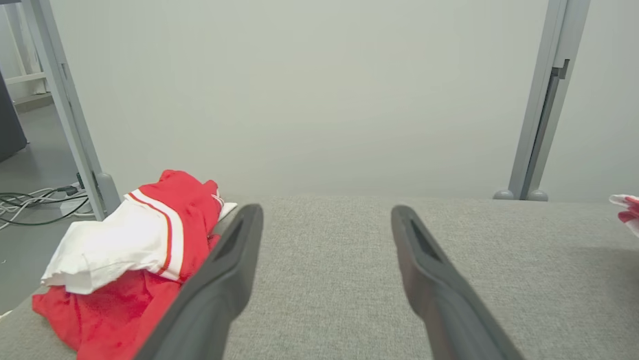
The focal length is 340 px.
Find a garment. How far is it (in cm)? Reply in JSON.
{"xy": [155, 241], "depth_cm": 26.3}
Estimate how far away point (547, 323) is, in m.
0.235
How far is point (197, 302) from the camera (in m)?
0.071
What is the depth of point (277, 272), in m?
0.298
